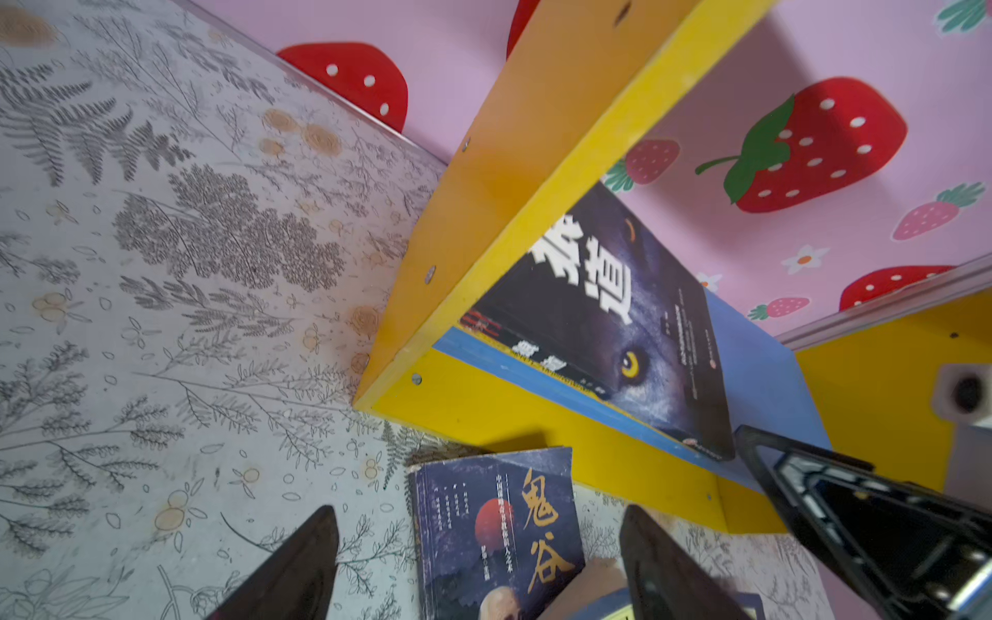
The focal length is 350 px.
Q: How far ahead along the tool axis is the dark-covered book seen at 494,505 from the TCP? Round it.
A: about 0.13 metres
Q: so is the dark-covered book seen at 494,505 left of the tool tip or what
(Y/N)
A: N
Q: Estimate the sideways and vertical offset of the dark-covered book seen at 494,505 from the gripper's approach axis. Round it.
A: right: 0.01 metres, down: 0.17 metres
